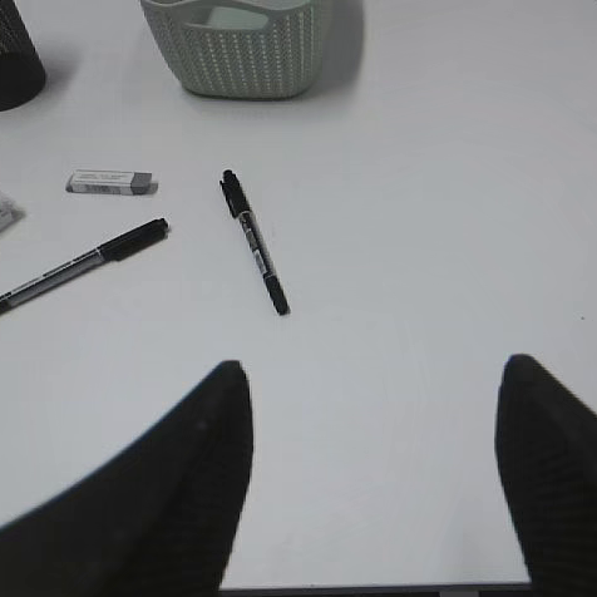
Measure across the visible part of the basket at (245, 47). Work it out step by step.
True size ≈ 13.2 cm
Edge pixels: (159, 50), (324, 50)
Size in pixels = 324 − 159 = 165 px
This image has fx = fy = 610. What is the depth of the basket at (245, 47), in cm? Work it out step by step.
Distance from the camera = focal length × true size / size in pixels = 610 × 13.2 / 165 = 48.8 cm
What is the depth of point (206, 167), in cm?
48.3
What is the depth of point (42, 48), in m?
0.573
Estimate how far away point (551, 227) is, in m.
0.451
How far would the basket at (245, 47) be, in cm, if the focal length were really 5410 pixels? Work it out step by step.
Distance from the camera = focal length × true size / size in pixels = 5410 × 13.2 / 165 = 432.8 cm
